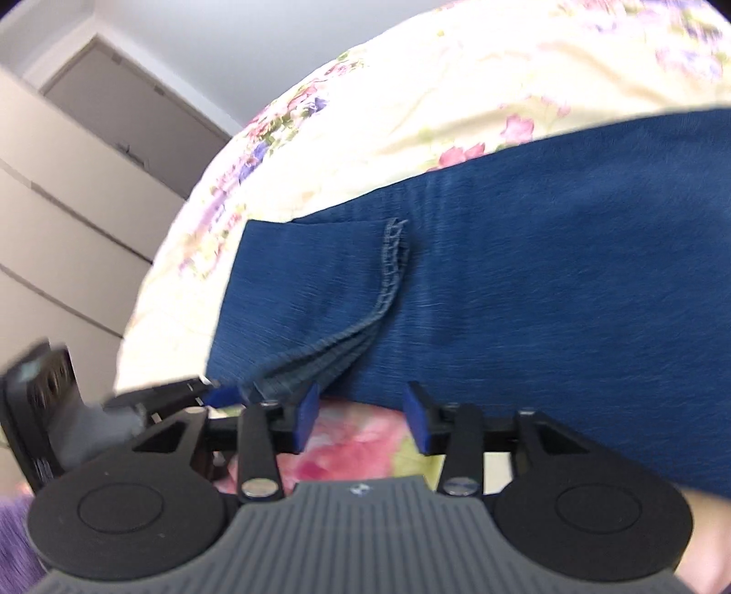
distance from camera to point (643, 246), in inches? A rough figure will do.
5
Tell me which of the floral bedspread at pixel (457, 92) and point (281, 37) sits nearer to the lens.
floral bedspread at pixel (457, 92)
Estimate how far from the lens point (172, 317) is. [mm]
530
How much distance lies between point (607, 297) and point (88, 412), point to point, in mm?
335
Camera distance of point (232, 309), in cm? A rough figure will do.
34
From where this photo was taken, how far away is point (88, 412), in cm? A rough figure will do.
18
